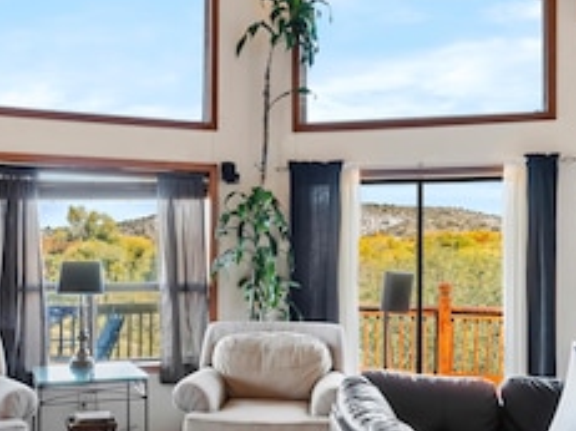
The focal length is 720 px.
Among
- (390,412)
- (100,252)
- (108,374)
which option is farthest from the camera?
(100,252)

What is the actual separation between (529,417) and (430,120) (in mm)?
3021

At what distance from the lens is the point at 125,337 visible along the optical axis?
542 centimetres

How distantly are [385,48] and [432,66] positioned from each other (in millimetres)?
387

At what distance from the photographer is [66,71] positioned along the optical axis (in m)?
5.33

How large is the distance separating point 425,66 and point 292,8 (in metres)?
1.12

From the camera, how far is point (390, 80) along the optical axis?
571 cm

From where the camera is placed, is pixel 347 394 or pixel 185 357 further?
pixel 185 357

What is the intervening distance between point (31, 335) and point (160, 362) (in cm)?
98

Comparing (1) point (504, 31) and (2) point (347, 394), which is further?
(1) point (504, 31)

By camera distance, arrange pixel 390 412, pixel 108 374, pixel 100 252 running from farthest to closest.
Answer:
pixel 100 252 → pixel 108 374 → pixel 390 412

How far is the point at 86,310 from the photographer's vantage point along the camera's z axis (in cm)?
520

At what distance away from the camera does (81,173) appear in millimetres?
5288

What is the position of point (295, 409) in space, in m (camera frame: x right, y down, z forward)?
(0.04, 1.22, 4.40)

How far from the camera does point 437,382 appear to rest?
3155 mm

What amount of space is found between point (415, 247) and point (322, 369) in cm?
148

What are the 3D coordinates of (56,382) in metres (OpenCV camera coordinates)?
(-1.47, 1.06, 4.40)

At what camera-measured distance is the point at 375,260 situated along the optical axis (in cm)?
571

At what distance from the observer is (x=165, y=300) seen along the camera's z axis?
5.34 metres

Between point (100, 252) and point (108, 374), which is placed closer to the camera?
point (108, 374)

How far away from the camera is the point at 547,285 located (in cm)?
531

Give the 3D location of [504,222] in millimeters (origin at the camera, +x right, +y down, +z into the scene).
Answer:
(1586, 78, 5424)

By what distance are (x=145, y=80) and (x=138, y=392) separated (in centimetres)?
234
